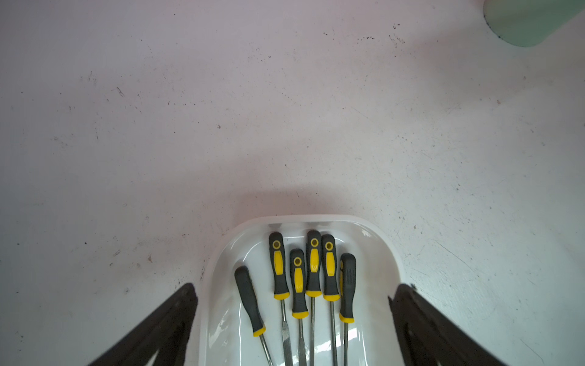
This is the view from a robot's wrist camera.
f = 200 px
<question>How far apart sideways are the gripper tips and the black-and-yellow handle at pixel column 242, row 273, and in what direction? In inches, please. Answer in JSON. Positive means left.</question>
<answer>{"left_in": 2.0}</answer>
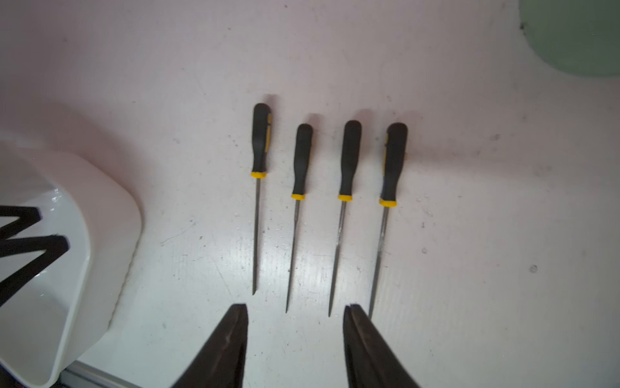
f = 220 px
<question>How far apart sideways are the gripper tips and the black-and-yellow handle at pixel column 397, row 130, and in what direction? In inches, please. Answer in JSON. Positive means left.</question>
<answer>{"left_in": -2.9}</answer>
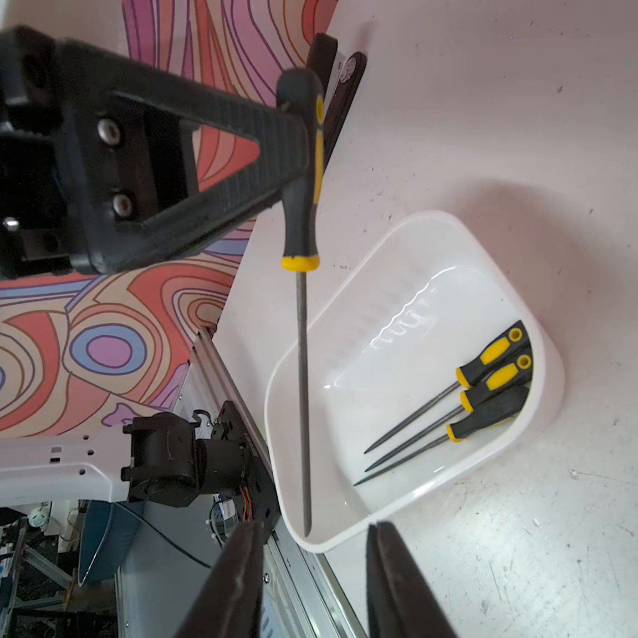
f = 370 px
<question>How far apart sideways are the gripper tips and the black-and-yellow handle at pixel column 300, row 95, and in what direction? In inches, please. Answer in JSON. Count left as positive.</question>
<answer>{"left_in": 0.3}</answer>
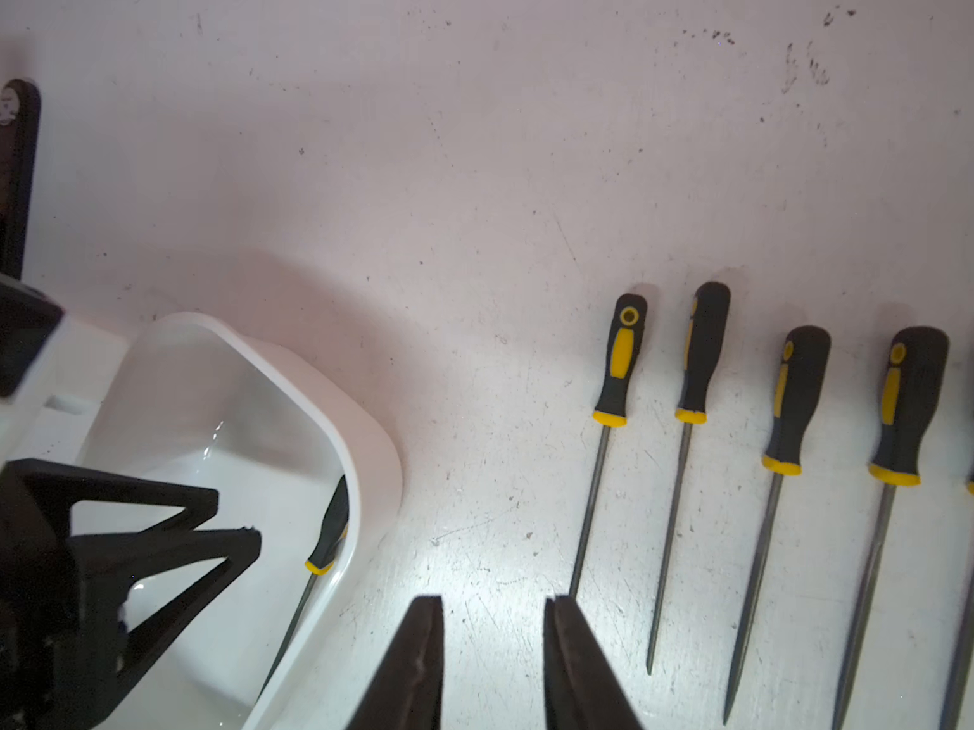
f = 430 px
<question>How far apart sideways are the gripper tips and the black-and-yellow handle at pixel column 921, row 344, and in what direction? In inches, please. Answer in JSON. Positive means left.</question>
<answer>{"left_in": -6.7}</answer>
